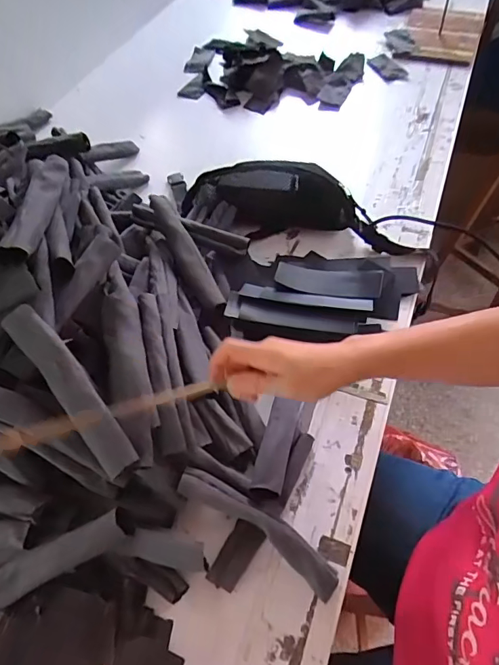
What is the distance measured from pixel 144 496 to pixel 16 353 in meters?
0.199

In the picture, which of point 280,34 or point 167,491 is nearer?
point 167,491

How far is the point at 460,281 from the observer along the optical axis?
1726 millimetres

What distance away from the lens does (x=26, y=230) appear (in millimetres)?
456

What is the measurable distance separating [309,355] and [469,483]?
31.5 centimetres

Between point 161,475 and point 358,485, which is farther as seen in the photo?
point 358,485

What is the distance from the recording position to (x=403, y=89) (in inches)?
39.42

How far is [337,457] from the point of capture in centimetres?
52.8

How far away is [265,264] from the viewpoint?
0.719 metres

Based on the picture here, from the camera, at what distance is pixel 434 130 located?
3.028 ft

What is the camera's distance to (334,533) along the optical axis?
478mm

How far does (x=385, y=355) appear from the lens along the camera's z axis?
439mm

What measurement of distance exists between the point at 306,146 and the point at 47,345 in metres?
0.854

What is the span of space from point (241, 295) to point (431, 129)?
63.3 centimetres

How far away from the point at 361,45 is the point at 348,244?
71.8cm

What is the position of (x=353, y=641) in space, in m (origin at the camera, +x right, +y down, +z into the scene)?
(0.246, 0.732, 1.053)

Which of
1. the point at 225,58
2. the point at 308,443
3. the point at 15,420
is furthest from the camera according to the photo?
the point at 225,58

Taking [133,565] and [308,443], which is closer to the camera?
[133,565]

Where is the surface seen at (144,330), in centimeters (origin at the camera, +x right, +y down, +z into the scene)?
(-12.0, -0.3, 51.1)

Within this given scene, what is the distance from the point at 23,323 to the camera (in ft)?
1.425

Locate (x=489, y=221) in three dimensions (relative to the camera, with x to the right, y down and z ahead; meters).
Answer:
(0.852, -0.396, 1.583)

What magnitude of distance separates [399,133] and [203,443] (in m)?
0.847

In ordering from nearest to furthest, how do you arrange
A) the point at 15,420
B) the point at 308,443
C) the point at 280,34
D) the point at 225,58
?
the point at 15,420
the point at 308,443
the point at 225,58
the point at 280,34
